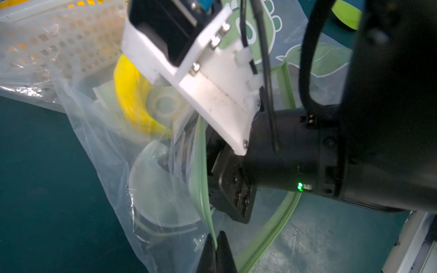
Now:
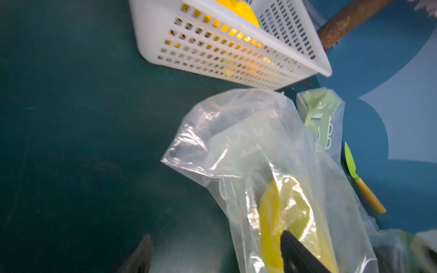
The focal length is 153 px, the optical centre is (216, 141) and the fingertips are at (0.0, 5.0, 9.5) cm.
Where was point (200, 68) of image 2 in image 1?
[86, 68]
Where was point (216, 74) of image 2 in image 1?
[102, 62]
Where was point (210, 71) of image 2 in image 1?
[96, 64]
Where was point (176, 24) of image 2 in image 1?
out of view
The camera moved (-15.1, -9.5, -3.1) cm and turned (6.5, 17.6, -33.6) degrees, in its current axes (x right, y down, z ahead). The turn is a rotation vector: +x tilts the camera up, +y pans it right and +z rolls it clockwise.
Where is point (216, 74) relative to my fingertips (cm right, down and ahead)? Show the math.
Same point in image 1: (102, 62)
Lens distortion: small
With the camera's turn undone = (102, 62) rotated by (-6.5, -17.6, 33.6) degrees = (103, -6)
Disparity in x = 103 − 216 = -113 px
Pixels from centre = 103 − 216 = -113 px
Depth = (focal length × move right − pixels from centre × move ahead) / disparity = (153 × (-15.1) − (-113) × (-3.1)) / (-113) = (-2310.3 − 350.3) / (-113) = -2660.6 / (-113) = 23.5 cm
Right of the camera ≈ 0.0 cm
Down from the camera ≈ -9.7 cm
From the fingertips = (right, down, depth) − fingertips = (0.0, -9.7, 23.5) − (0.0, 5.0, 9.5) = (0.0, -14.7, 14.0) cm
Would closing now pinch that exact spot? no
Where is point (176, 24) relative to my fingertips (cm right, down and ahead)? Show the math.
Same point in image 1: out of view, so can't triangulate
Depth by eye ≈ 13.4 cm
Right of the camera ≈ -3.5 cm
Down from the camera ≈ -9.6 cm
From the fingertips = (right, down, depth) − fingertips = (-3.5, -9.6, 13.4) − (0.0, 5.0, 9.5) = (-3.5, -14.6, 3.9) cm
Would closing now pinch that exact spot? no
